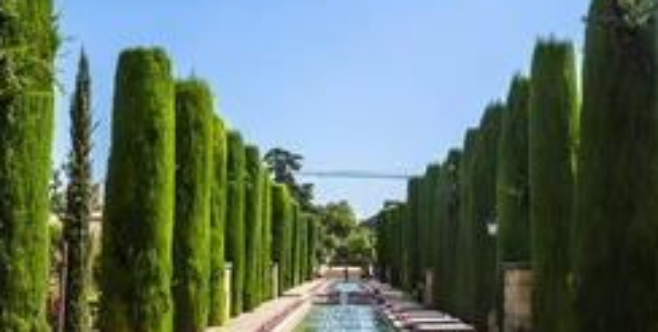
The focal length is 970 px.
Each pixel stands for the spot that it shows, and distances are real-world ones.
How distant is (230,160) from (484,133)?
32.5 ft

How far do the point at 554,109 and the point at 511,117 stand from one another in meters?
3.65

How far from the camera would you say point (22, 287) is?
12.6 meters

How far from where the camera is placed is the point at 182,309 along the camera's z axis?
2434cm

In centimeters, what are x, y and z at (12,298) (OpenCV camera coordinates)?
(-397, 168, 1253)

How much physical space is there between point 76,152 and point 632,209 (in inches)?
362

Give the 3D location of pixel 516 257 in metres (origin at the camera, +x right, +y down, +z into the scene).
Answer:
(4.19, 2.05, 21.32)

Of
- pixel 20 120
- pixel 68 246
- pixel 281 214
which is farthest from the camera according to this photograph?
pixel 281 214

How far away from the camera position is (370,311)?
3866cm

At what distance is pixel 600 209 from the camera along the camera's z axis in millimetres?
14396

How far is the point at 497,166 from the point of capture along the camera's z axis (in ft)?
76.9

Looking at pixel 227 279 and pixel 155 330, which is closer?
pixel 155 330

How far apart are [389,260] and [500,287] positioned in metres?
43.5

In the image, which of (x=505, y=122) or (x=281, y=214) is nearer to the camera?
(x=505, y=122)

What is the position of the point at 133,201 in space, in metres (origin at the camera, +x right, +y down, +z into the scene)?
(-4.12, 0.76, 21.00)

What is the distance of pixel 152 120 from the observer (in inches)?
838

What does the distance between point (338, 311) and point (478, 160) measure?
14607 millimetres

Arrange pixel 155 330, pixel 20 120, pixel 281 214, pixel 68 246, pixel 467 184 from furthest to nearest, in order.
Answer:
pixel 281 214, pixel 467 184, pixel 155 330, pixel 68 246, pixel 20 120

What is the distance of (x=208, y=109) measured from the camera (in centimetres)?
2554

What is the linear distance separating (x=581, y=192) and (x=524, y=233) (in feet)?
21.7

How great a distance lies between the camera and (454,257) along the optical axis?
31.3 metres

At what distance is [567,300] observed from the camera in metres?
18.0

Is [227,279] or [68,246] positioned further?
[227,279]
